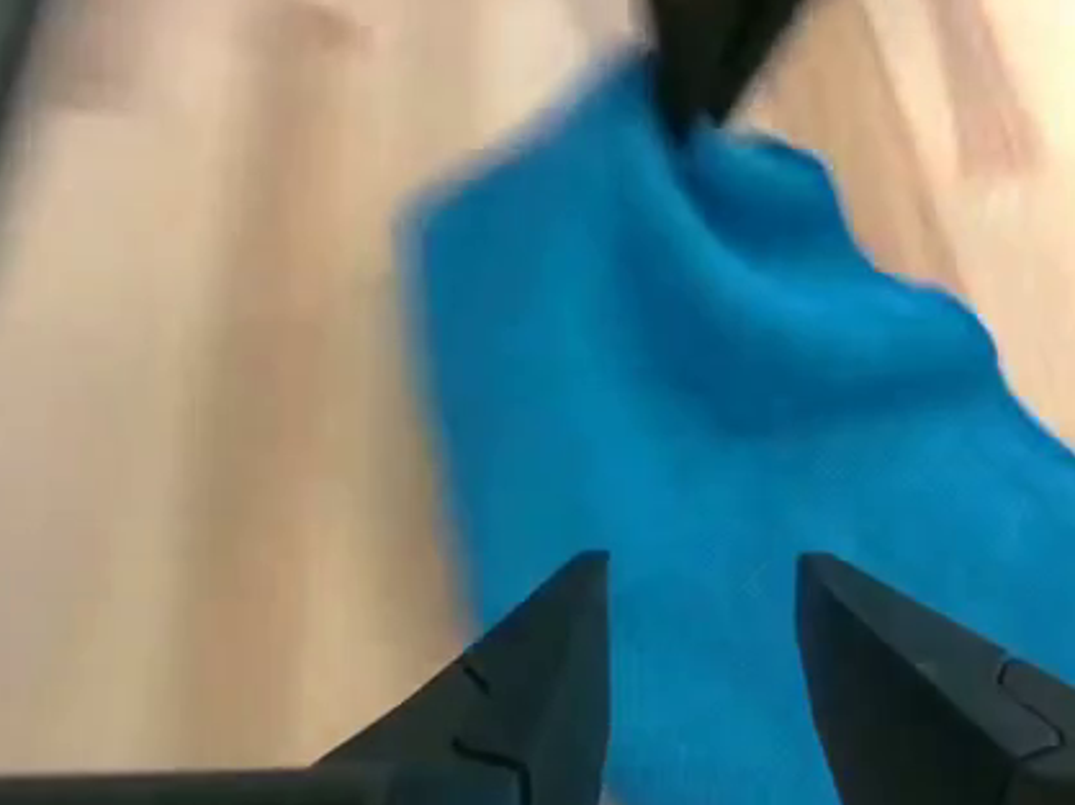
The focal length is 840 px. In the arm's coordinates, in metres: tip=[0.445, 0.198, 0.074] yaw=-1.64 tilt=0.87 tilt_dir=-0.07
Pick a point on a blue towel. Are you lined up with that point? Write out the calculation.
Blue towel: pixel (726, 405)
Spot straight below the gripper: (693, 706)
Error right in the picture ≈ 0.009 m
Error up in the picture ≈ 0.065 m
Picture right, in the arm's axes = (cos(yaw), sin(yaw)) = (cos(-1.64), sin(-1.64)) = (-0.069, -0.998)
Picture up, in the arm's axes = (-sin(yaw), cos(yaw)) = (0.998, -0.069)
Move = error right · picture right + error up · picture up = 0.009 · (-0.069, -0.998) + 0.065 · (0.998, -0.069) = (0.064, -0.013) m
New position = tip + move = (0.445, 0.198) + (0.064, -0.013) = (0.509, 0.185) m
Length of the move = √(0.064² + (-0.013)²) = 0.065 m
Lined up (within 0.02 m)? 0.065 ≥ 0.02, so no
